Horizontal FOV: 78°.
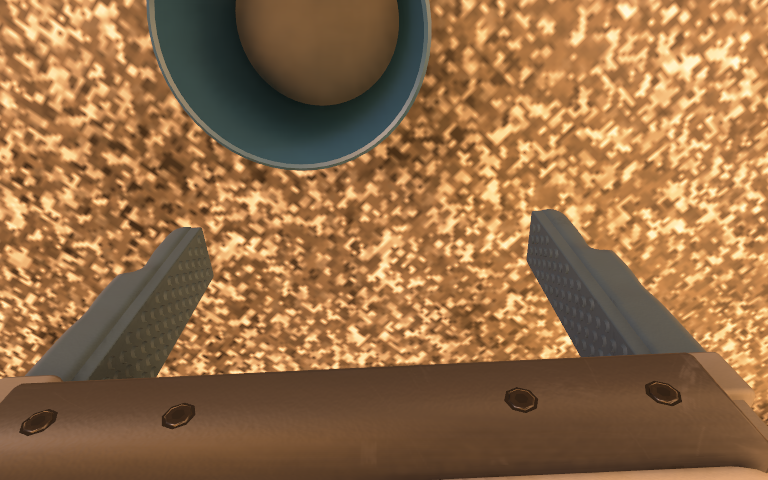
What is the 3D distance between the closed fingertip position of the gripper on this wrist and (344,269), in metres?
0.088

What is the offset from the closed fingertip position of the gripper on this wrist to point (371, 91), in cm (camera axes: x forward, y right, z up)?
(2.7, 0.0, 6.1)

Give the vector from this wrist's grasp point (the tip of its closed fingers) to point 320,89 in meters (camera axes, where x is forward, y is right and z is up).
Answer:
(0.034, -0.021, 0.065)

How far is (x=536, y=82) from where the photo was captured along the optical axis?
20.7 centimetres

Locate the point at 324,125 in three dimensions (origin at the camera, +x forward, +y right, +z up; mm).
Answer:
(177, -22, 43)

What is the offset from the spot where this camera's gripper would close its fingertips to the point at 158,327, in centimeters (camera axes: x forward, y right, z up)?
(-3.9, -5.4, -2.2)

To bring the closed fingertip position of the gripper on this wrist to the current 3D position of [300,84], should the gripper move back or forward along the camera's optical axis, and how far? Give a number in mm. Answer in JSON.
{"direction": "forward", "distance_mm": 33}

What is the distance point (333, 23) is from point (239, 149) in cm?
7.7

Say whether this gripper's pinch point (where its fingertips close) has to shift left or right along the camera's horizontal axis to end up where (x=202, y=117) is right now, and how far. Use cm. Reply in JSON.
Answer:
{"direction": "left", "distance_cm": 4.8}

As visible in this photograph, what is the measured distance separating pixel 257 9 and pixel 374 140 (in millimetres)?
87

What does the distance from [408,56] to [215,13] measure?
70mm

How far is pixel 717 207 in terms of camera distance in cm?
23.6

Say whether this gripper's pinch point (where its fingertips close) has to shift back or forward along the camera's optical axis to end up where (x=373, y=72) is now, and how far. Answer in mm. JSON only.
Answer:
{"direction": "forward", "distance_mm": 31}

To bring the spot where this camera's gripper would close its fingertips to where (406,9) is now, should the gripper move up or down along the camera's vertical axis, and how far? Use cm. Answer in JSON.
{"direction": "up", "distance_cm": 7.9}

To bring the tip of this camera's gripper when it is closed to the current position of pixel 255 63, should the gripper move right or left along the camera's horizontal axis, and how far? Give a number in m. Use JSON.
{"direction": "left", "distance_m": 0.047}

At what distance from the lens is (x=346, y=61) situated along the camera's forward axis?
193 millimetres

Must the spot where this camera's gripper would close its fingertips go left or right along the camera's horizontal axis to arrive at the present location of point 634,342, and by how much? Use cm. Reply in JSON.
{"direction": "right", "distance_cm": 5.8}

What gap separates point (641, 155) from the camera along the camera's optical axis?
0.223m

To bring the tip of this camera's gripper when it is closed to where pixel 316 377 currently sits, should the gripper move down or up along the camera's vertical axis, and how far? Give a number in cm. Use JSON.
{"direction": "down", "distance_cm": 2.1}

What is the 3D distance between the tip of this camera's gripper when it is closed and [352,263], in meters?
0.086
